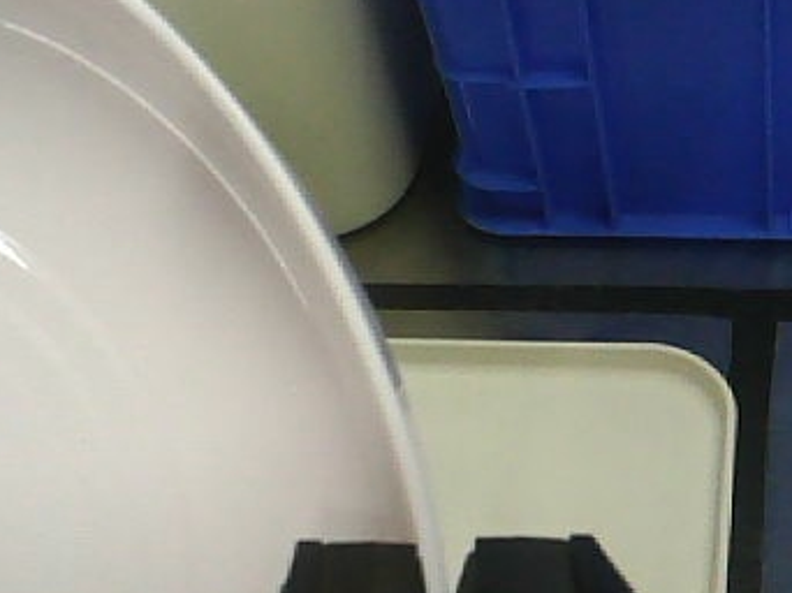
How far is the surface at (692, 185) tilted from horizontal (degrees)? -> 90 deg
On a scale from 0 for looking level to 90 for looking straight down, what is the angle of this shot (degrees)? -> 43 deg
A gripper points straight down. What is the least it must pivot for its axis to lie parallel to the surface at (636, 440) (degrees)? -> 89 deg
